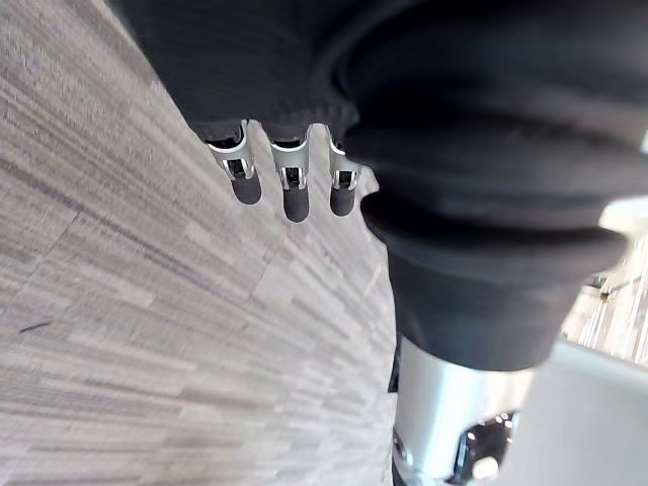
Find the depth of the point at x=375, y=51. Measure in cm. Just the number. 6.4
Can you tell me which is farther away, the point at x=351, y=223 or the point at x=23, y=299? point at x=351, y=223
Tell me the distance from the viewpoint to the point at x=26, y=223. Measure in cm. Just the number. 42.3
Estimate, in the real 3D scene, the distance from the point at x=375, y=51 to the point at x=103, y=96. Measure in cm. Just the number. 53.3
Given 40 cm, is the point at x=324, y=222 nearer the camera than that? no
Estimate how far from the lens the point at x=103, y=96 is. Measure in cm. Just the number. 43.8
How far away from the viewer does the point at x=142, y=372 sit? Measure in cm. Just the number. 65.1
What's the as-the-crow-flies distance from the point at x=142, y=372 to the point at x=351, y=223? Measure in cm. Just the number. 72.3
